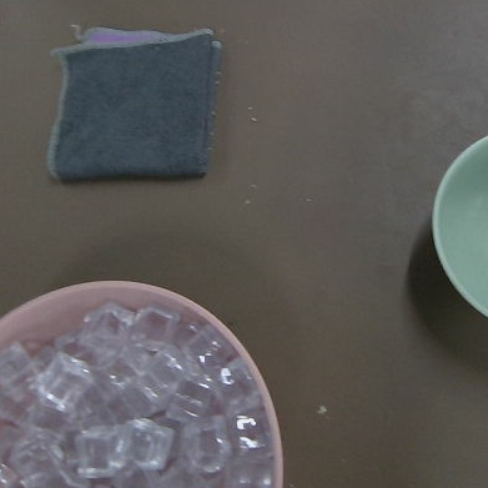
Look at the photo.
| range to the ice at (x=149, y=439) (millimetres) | 332 |
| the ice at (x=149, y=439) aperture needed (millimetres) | 26 |
